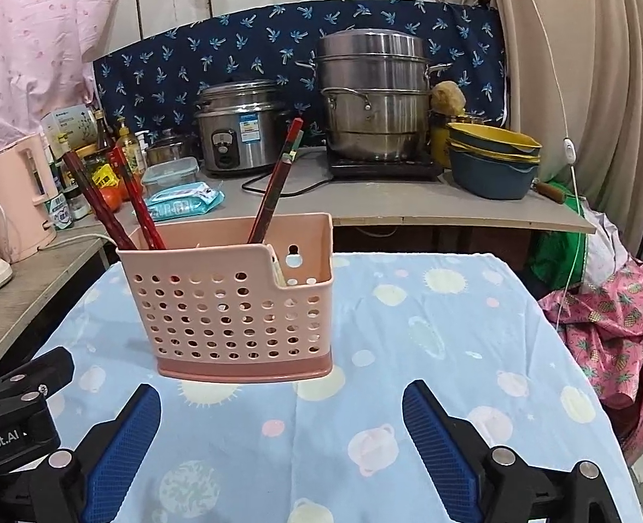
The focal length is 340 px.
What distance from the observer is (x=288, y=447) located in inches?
9.66

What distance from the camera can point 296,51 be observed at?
3.076ft

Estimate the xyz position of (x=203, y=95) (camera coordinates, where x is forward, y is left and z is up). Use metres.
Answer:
(0.788, 0.297, 0.450)

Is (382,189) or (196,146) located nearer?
(382,189)

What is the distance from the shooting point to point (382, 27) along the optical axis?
0.893 meters

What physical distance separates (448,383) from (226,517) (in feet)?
0.764

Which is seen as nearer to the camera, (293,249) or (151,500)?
(151,500)

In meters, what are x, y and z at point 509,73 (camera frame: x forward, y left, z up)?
(0.841, -0.615, 0.611)

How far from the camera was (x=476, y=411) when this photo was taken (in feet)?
0.879

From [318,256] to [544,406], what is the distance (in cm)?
27.6

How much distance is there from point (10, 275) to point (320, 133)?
1.006m

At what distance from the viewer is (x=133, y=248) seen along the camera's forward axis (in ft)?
0.863

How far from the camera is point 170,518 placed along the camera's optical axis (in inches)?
7.09

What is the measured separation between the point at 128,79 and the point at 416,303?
120.2cm

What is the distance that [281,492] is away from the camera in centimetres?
20.9

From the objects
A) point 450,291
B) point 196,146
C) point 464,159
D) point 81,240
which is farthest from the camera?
point 196,146

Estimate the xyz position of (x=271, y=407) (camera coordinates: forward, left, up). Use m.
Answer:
(0.280, 0.043, -0.130)

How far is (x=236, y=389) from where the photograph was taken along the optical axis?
0.299 meters

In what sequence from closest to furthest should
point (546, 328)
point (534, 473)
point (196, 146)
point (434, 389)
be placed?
point (534, 473)
point (434, 389)
point (546, 328)
point (196, 146)

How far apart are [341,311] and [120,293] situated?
32.4cm

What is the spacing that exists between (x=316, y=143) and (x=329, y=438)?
104.9 cm

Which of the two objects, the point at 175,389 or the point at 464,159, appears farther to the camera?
the point at 464,159

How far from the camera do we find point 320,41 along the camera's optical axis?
0.698m
